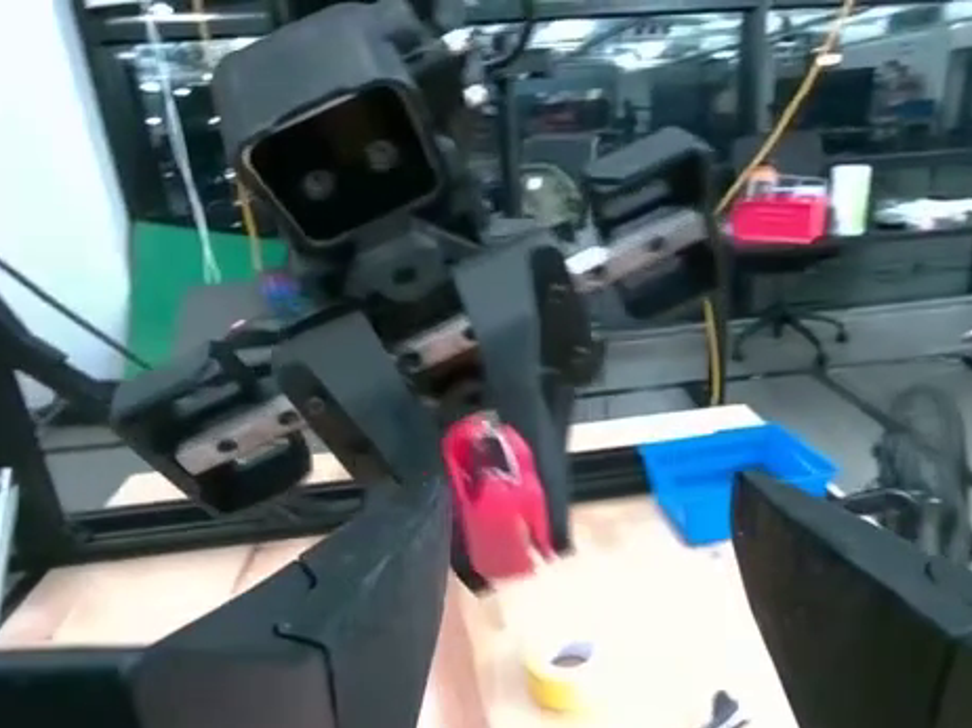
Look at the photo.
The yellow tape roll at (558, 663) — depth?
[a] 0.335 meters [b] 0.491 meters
b
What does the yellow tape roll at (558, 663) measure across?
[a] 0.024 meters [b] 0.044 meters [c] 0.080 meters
b
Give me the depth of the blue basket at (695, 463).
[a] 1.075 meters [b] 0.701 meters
b
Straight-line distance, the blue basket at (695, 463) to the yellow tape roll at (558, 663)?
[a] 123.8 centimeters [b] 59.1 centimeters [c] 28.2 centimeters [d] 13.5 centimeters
c
